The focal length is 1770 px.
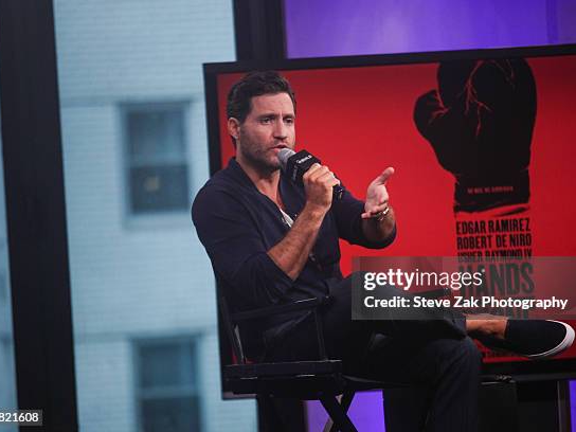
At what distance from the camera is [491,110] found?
7.42m

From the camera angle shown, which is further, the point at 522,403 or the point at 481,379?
the point at 522,403

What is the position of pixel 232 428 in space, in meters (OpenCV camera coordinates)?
(-0.26, 0.98, 8.16)

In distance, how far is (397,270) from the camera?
7.15 meters

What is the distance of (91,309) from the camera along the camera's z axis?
8.03 metres

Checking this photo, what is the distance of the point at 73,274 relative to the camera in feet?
26.1

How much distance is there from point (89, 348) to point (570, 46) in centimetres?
254

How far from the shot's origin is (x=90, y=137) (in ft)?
26.3

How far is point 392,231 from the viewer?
7.28 meters

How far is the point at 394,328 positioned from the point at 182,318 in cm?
252

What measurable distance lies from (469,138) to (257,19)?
1193 millimetres

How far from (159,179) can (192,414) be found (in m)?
1.11

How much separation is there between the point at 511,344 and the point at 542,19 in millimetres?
2157

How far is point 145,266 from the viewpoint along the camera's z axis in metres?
8.02

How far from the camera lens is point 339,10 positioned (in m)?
8.09

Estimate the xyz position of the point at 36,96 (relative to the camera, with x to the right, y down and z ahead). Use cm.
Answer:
(-111, -52, 777)

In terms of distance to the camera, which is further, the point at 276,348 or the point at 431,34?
the point at 431,34

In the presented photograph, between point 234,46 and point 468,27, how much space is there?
1.10 meters

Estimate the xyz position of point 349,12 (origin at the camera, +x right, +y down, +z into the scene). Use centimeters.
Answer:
(28, -94, 811)

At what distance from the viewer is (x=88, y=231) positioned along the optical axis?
801 centimetres

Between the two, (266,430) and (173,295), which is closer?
(266,430)
